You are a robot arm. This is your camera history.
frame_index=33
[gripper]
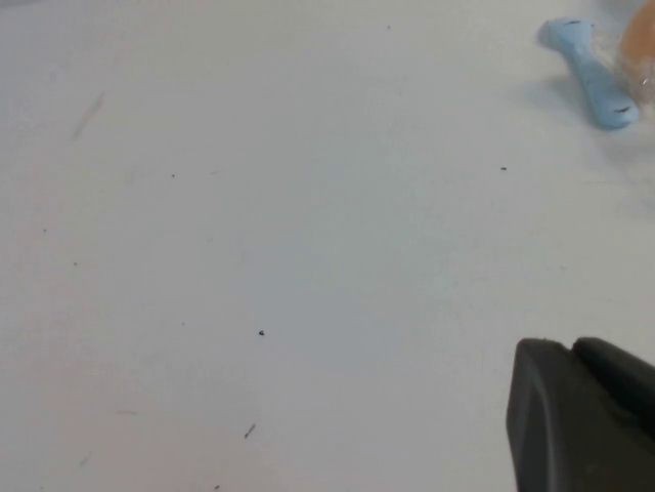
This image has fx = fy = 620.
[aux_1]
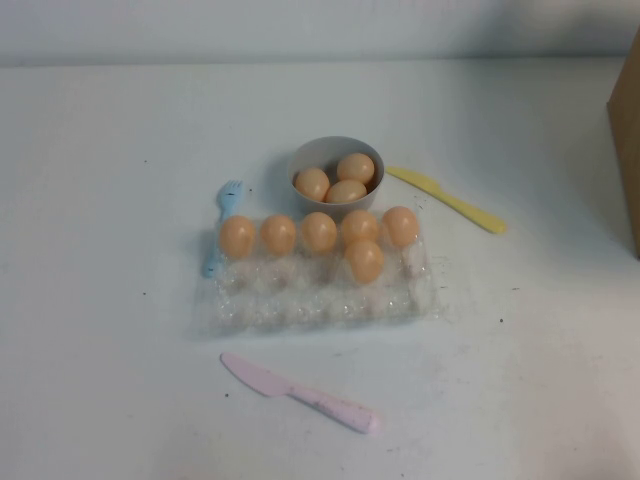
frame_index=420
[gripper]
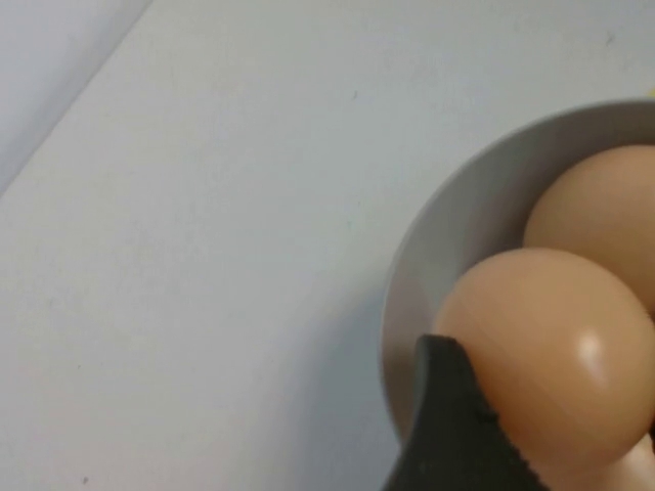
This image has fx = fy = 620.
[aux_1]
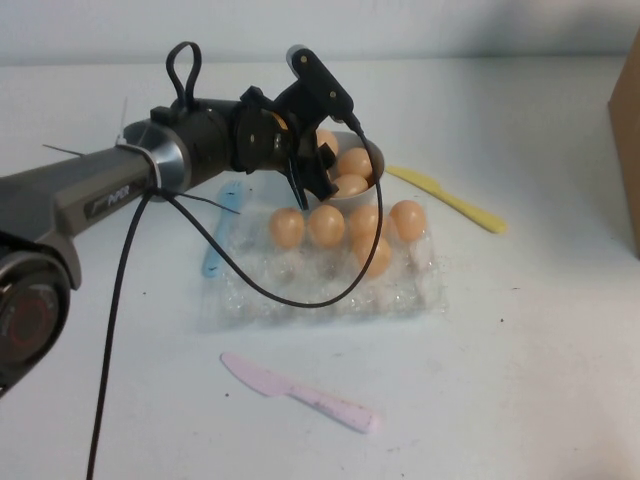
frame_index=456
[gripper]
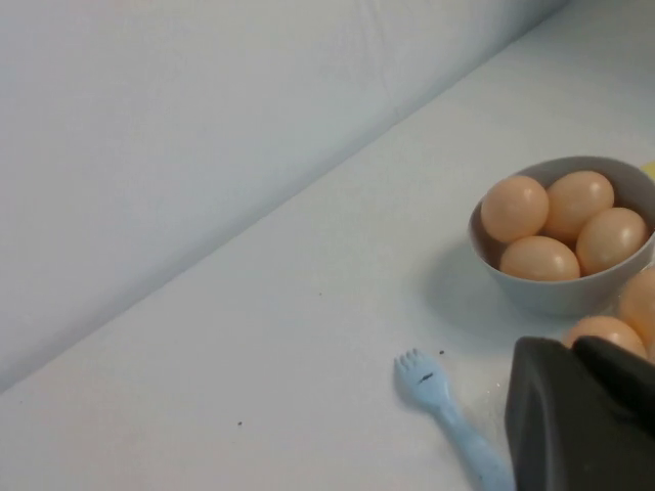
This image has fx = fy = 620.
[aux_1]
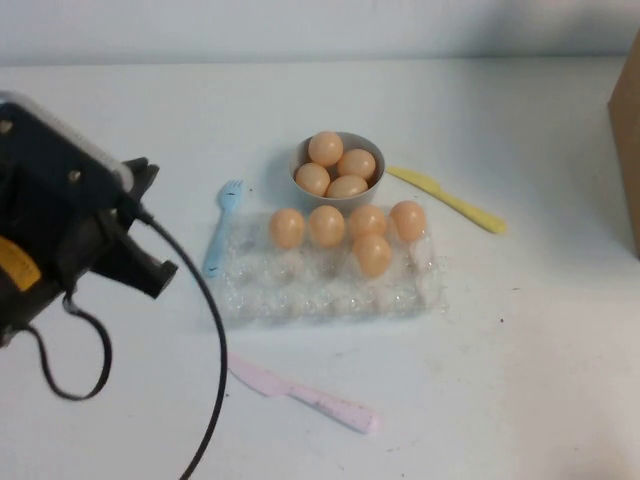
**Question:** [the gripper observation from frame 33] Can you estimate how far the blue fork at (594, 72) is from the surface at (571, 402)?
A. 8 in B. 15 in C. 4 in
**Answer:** B.

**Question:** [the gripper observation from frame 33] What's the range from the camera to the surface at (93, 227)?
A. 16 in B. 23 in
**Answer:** A.

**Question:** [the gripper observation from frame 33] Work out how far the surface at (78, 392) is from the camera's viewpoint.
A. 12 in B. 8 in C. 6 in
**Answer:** A.

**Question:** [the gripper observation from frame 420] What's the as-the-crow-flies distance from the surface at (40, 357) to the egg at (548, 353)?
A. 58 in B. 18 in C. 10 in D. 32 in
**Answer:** C.

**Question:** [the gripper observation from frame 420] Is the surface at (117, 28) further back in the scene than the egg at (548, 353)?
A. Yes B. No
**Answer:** A.

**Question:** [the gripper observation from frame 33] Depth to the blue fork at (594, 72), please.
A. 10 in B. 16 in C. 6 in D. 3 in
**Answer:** B.

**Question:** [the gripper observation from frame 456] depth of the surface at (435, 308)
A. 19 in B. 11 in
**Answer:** A.

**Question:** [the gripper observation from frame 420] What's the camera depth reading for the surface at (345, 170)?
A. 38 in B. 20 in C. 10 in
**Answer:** C.

